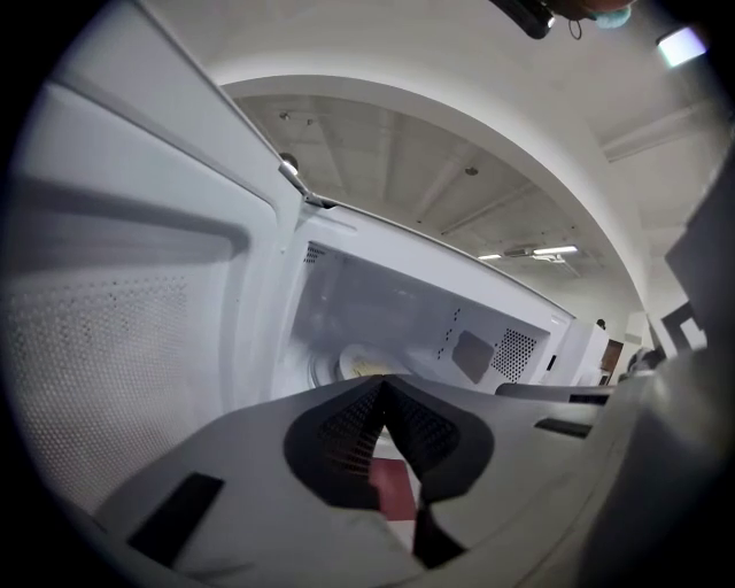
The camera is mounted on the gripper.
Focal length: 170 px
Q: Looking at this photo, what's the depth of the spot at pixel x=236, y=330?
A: 80 mm
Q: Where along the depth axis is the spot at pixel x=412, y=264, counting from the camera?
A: 127 mm
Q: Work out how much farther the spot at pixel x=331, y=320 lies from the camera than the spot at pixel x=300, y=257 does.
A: 253 mm
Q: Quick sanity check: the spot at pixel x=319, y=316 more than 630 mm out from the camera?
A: no
